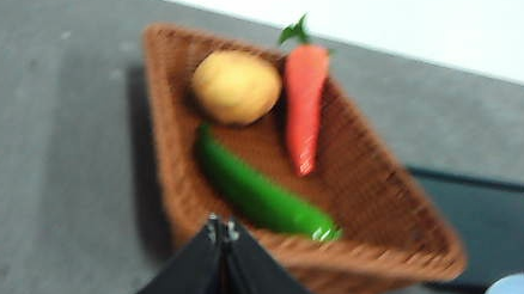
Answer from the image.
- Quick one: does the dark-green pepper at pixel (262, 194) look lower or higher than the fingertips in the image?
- Higher
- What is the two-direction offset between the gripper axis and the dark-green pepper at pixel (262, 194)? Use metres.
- Right 0.026 metres; down 0.101 metres
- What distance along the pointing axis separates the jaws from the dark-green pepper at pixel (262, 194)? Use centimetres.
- 22.3 centimetres
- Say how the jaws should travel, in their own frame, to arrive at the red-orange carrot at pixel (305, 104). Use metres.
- Right 0.073 metres; down 0.081 metres; forward 0.357 metres
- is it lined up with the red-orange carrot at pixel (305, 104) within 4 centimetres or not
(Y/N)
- N
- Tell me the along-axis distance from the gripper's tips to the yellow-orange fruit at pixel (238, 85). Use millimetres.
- 332 millimetres
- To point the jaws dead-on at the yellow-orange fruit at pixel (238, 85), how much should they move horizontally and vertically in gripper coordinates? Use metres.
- Right 0.012 metres; down 0.056 metres
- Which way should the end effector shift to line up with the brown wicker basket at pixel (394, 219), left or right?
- Right
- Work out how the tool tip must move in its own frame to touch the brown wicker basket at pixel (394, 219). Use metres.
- Right 0.120 metres; down 0.126 metres; forward 0.233 metres
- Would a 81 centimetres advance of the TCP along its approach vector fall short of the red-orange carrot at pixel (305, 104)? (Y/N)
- N
